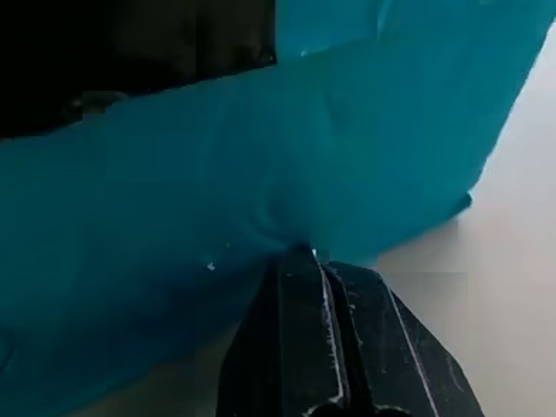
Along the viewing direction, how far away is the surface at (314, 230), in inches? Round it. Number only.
4

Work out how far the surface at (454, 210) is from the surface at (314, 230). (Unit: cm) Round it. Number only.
5

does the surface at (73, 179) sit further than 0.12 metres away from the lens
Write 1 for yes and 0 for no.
0

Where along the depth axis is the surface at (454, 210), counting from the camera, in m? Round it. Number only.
0.14

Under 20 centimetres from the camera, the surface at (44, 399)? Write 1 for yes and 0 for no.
1

